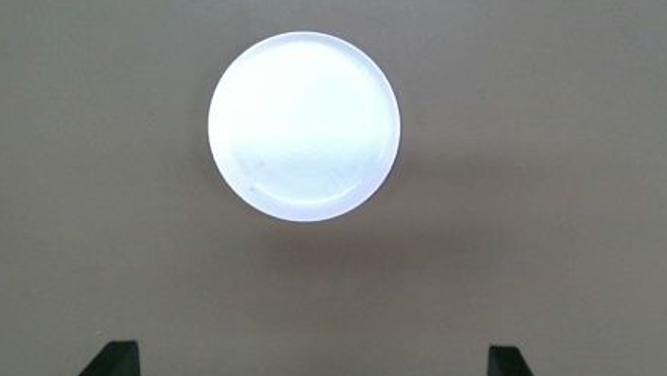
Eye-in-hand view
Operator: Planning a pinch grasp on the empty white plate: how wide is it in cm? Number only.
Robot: 18.8
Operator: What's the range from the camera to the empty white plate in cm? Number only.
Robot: 59.0
